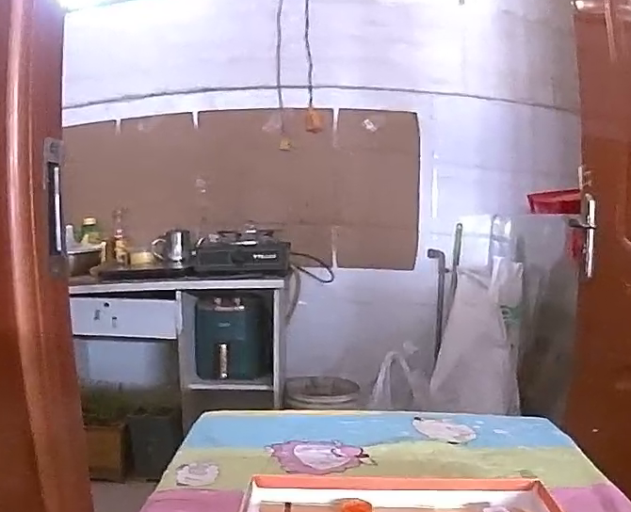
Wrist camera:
**Question:** Work out whether the surface at (153,221) or the surface at (197,368) is the more distant one. Reply in plain English.
**Answer:** The surface at (153,221) sits farther back.

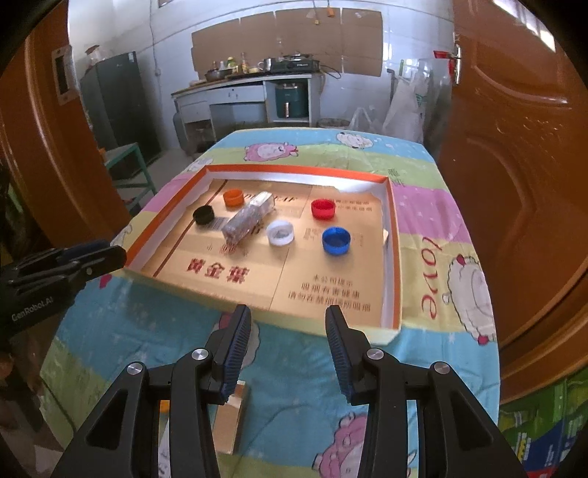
**Question:** Work out whether the surface at (311,195) or the surface at (315,69) is the more distant one. Reply in plain English.
**Answer:** The surface at (315,69) sits farther back.

